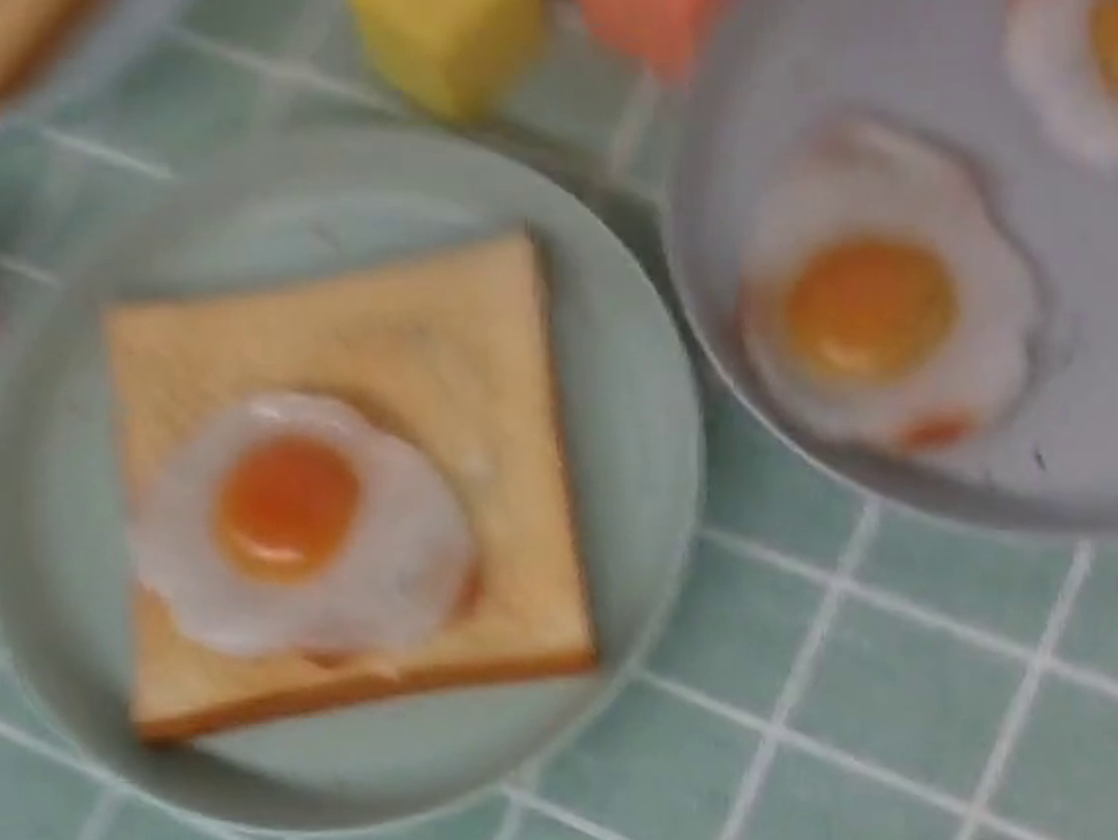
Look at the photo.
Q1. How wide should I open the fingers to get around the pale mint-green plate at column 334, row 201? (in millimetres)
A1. 186 mm

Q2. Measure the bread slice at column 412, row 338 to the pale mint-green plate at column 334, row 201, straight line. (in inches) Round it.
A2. 2 in

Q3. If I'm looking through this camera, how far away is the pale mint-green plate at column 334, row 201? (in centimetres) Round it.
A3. 48 cm

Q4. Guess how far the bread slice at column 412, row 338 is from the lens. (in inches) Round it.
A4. 18 in

